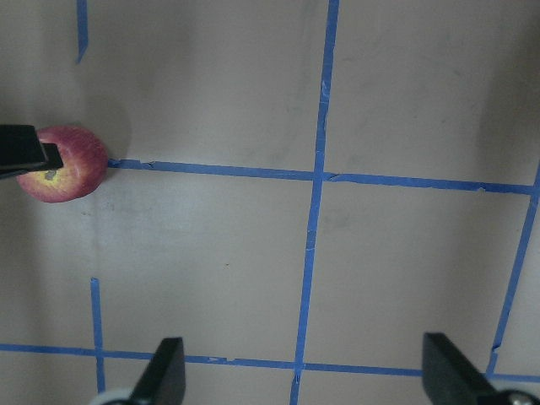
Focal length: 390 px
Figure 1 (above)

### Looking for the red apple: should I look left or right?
Left

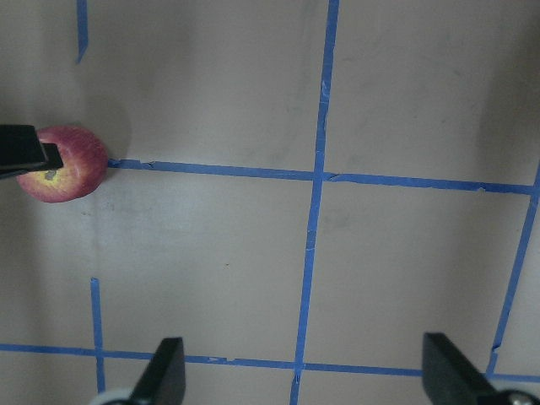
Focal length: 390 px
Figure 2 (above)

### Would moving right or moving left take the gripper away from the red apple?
Right

